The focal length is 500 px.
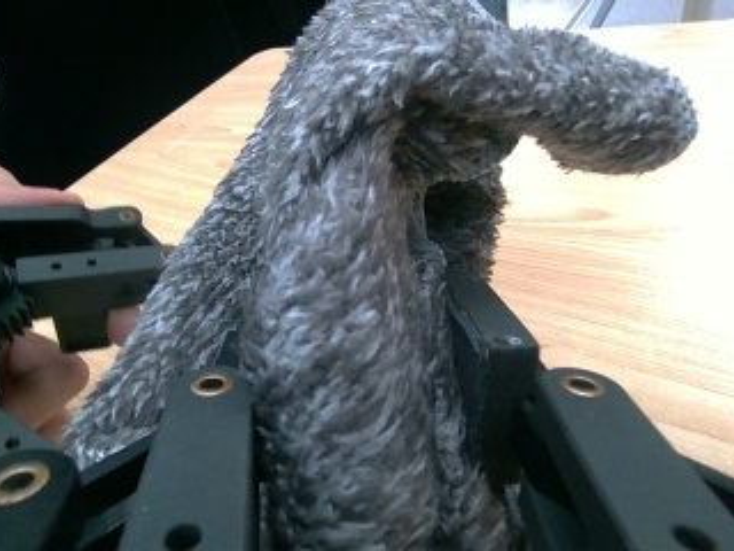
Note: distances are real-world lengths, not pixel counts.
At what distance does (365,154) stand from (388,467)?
4.4 centimetres

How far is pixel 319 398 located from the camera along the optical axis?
0.224 feet

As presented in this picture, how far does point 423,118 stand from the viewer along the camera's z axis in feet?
0.255

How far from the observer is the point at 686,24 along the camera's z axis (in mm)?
405

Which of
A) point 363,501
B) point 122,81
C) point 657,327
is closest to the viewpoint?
point 363,501

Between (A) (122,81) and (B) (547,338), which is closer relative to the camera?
(B) (547,338)

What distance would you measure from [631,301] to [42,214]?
0.771 ft

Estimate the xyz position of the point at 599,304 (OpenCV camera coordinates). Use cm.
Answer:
(10.3, 1.3, 23.1)

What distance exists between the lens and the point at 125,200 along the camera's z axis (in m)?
0.421

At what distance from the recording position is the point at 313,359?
6.8cm

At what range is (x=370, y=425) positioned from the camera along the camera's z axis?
0.069 meters

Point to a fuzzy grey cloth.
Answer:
(393, 216)

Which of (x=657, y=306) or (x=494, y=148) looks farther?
(x=657, y=306)

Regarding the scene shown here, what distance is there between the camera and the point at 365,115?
0.234 feet

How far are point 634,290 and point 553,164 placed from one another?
4.37 inches

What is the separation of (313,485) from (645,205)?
260 mm

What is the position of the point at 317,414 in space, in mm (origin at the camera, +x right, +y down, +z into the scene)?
(-7, 19, 68)

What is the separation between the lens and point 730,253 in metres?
0.235
